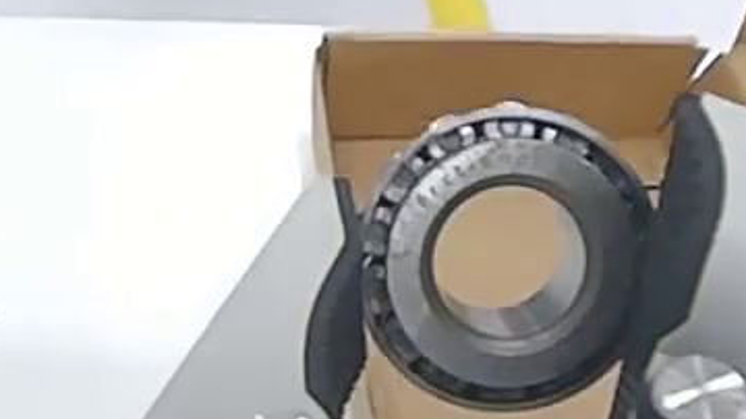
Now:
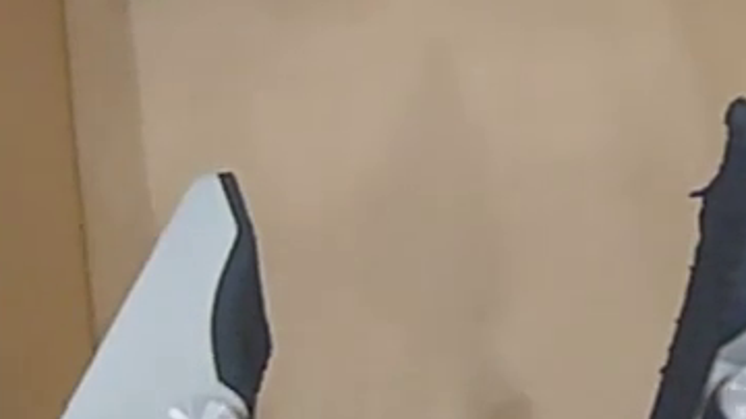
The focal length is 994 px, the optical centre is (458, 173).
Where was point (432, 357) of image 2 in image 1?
hidden
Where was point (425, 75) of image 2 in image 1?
[523, 253]
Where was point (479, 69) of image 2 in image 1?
[550, 253]
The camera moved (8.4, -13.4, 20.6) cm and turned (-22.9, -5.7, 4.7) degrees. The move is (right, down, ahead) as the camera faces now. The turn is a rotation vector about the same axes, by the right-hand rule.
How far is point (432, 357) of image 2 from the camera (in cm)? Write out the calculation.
In image 1: hidden, so can't triangulate
Depth ≈ 23.7 cm
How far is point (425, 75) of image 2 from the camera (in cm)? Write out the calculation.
In image 1: (523, 253)
Lens distortion: small
Corrected for the turn = (523, 253) rotated by (22.9, 5.7, -4.7) degrees = (620, -168)
Shift in y = -168 - 75 = -243 px
Pixels from centre = -168 - 173 = -341 px
Depth = (focal length · move down - pixels from centre · move ahead) / shift = (994 · (-13.4) - (-341) · 20.6) / (-243) = (-13319.6 - (-7024.6)) / (-243) = -6295 / (-243) = 25.9 cm
